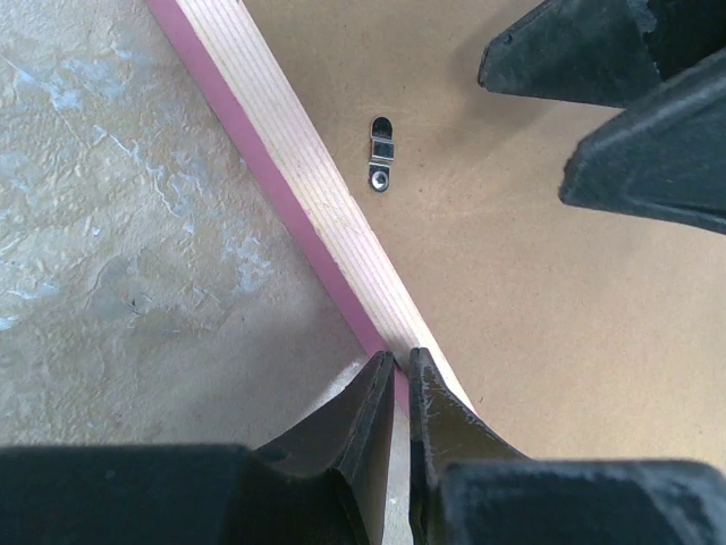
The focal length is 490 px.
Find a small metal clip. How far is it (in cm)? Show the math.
Pixel: (382, 131)
Edge pixels: (379, 191), (384, 117)
Span in the image = √((384 − 379)² + (191 − 117)²) = 74 px
True span ≈ 2.4 cm
Depth = focal length × true span / span in the image = 490 × 2.4 / 74 = 15.9 cm
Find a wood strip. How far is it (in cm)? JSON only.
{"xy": [214, 36], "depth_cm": 11.8}
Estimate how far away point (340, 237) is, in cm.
13.7
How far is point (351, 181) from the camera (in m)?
0.152
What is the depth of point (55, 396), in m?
0.116
